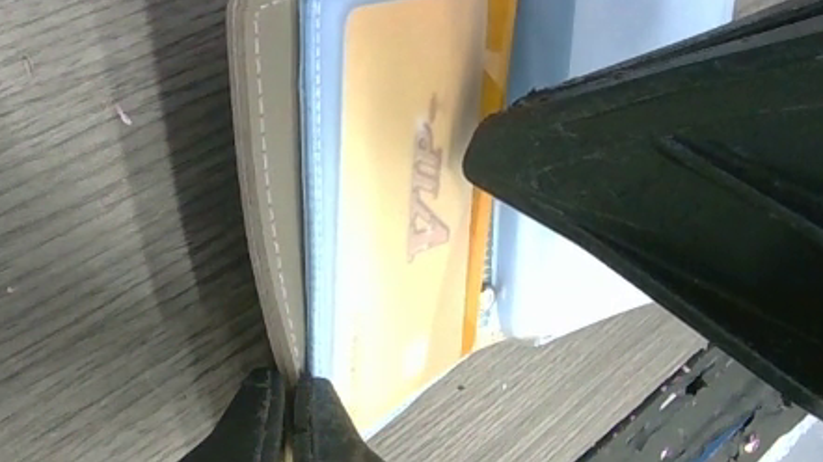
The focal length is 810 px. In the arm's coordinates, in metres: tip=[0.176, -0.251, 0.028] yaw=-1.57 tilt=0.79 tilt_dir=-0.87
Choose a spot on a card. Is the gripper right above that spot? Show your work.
Card: pixel (427, 49)
Going straight down, the gripper lands at: (230, 355)
Offset right in the image ≈ 0.033 m
Offset up in the image ≈ 0.058 m
Image right, in the arm's axes = (cos(yaw), sin(yaw)) = (cos(-1.57), sin(-1.57)) = (0.001, -1.000)
Image up, in the arm's axes = (-sin(yaw), cos(yaw)) = (1.000, 0.001)
Move = offset right × image right + offset up × image up = 0.033 × (0.001, -1.000) + 0.058 × (1.000, 0.001) = (0.058, -0.033) m
New position = tip + move = (0.176, -0.251) + (0.058, -0.033) = (0.234, -0.284) m
Distance to move = √(0.058² + (-0.033)²) = 0.067 m
Lined up (within 0.02 m)? 0.067 ≥ 0.02, so no
